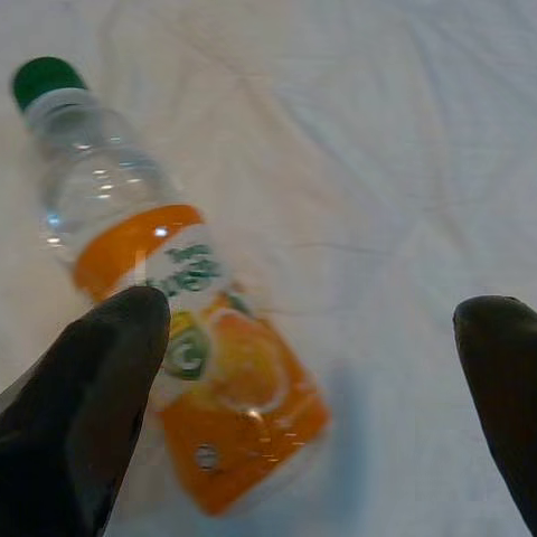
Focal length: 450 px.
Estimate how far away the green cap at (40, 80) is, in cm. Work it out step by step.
True span ≈ 2.9 cm
Edges: (13, 90), (73, 69)
Apparent span = √((73 - 13)² + (90 - 69)²) = 64 px
Depth = focal length · true span / apparent span = 450 · 2.9 / 64 = 20.4 cm
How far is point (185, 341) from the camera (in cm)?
16.4
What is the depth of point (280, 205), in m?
0.243
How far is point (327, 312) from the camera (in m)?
0.225
